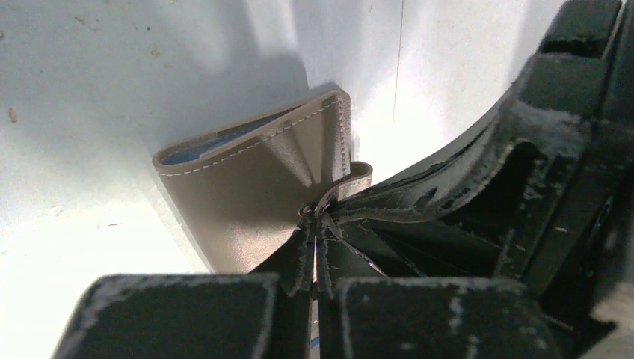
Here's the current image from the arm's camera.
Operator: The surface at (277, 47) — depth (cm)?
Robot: The distance between the lens and the surface at (277, 47) is 11.3cm.
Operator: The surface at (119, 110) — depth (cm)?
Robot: The distance between the lens and the surface at (119, 110) is 9.7cm.
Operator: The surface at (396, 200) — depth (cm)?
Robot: The distance between the lens and the surface at (396, 200) is 10.7cm.
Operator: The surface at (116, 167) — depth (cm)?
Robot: The distance between the lens and the surface at (116, 167) is 10.6cm.
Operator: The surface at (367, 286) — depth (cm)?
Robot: The distance between the lens and the surface at (367, 286) is 3.4cm.
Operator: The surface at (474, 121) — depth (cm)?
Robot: The distance between the lens and the surface at (474, 121) is 20.9cm.
